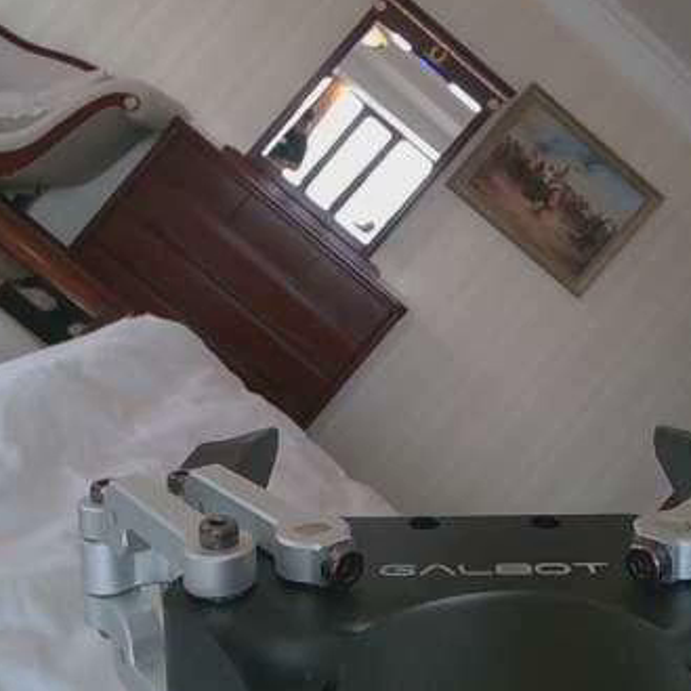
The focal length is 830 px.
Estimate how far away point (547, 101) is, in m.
3.74
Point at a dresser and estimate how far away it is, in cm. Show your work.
Position in the image: (198, 242)
Opposite edges: (128, 178), (357, 367)
Span in the image = √((357 − 128)² + (367 − 178)²) = 297 px
True span ≈ 115.3 cm
Depth = focal length × true span ÷ span in the image = 830 × 115.3 ÷ 297 = 322.2 cm
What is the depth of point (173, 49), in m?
3.61
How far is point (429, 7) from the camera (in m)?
3.69
